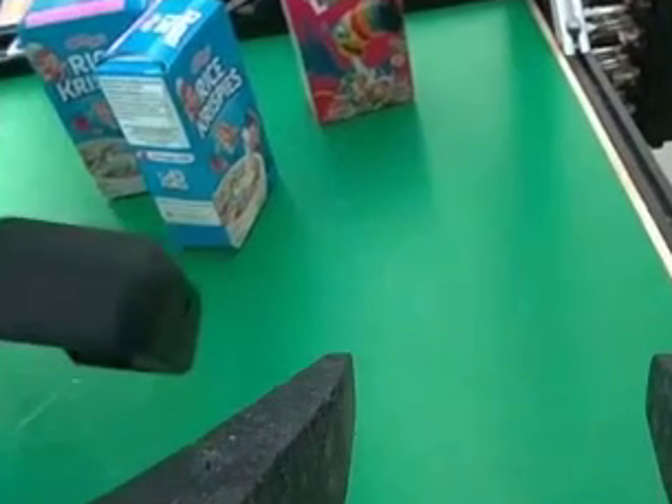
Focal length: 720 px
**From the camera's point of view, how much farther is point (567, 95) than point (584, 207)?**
3 inches.

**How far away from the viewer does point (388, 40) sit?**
19 inches.

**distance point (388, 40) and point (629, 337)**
10 inches.

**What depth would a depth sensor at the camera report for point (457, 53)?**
22 inches.

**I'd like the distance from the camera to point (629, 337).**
13 inches.

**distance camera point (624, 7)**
24 inches.

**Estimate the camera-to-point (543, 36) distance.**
21 inches.

